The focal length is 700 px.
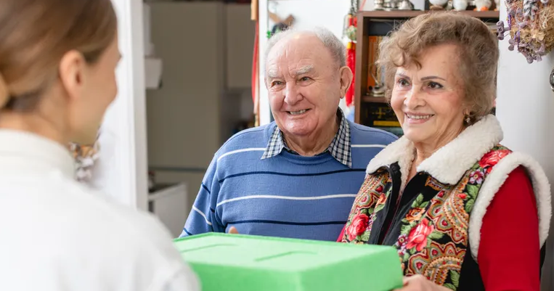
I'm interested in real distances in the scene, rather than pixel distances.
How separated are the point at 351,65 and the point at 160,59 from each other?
2278mm

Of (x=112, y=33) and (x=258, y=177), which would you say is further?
(x=258, y=177)

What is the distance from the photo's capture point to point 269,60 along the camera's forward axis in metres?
2.07

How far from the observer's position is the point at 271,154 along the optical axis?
1979mm

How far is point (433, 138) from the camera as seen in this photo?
4.84ft

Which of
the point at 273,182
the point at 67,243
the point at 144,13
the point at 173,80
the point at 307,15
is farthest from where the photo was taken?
the point at 173,80

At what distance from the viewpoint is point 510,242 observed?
1.24m

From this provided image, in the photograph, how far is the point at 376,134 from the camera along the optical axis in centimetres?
205

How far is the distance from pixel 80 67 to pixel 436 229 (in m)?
0.74

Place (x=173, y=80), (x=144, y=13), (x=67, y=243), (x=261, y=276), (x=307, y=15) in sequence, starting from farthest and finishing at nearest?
(x=173, y=80), (x=144, y=13), (x=307, y=15), (x=261, y=276), (x=67, y=243)

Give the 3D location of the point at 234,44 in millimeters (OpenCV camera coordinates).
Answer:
(-374, -882, 6101)

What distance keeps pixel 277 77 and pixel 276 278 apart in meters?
1.11

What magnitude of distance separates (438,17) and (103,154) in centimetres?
354

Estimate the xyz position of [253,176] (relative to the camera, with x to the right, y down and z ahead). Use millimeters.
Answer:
(-67, 87, 1954)

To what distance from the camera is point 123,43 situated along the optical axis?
444 centimetres

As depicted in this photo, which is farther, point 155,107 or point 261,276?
point 155,107

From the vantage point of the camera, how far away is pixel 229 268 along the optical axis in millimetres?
1026

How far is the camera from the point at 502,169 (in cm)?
127

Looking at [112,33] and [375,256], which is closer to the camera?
[112,33]

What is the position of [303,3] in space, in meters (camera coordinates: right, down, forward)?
(0.15, -0.83, 4.09)

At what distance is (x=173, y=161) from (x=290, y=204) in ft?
14.5

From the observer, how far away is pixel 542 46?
1.42m

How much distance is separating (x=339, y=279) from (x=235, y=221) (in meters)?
0.94
